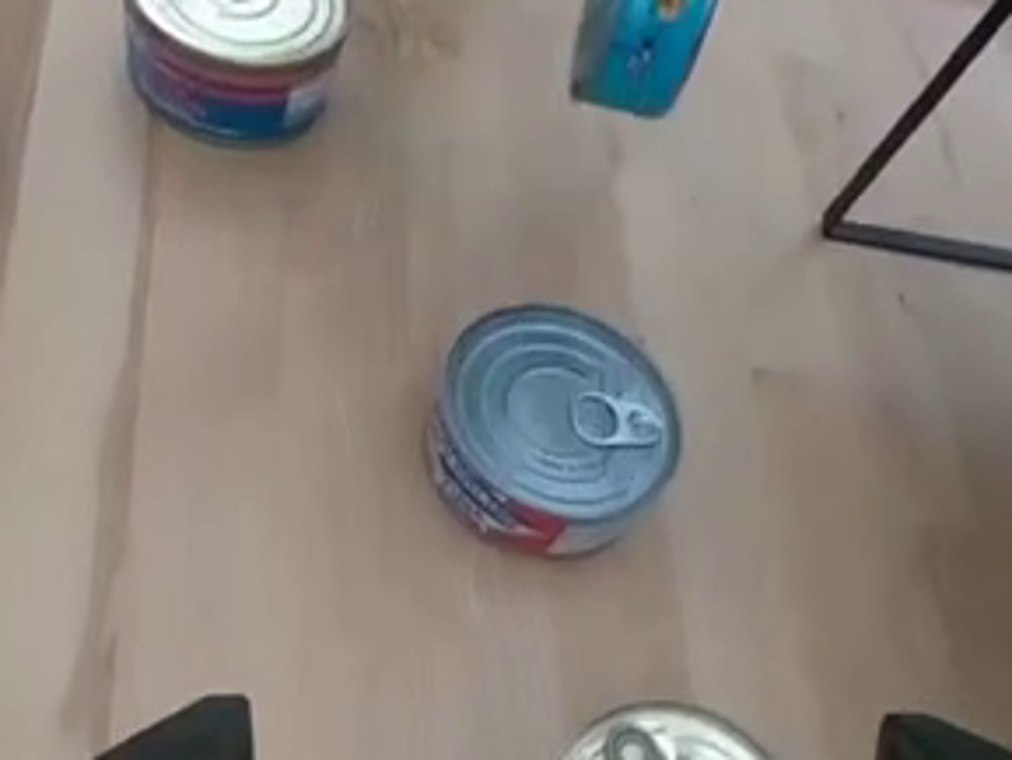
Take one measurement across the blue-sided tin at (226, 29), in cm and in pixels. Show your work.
Actual size ≈ 7.8 cm
Edges: (127, 29), (344, 29)
Size in pixels = 344 - 127 = 217 px
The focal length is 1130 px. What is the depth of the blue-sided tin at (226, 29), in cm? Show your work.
Depth = focal length * actual size / size in pixels = 1130 * 7.8 / 217 = 40.6 cm
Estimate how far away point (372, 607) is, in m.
0.364
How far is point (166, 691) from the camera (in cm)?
33.4
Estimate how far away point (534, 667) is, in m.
0.371
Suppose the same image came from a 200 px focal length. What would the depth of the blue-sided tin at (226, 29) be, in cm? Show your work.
Depth = focal length * actual size / size in pixels = 200 * 7.8 / 217 = 7.2 cm
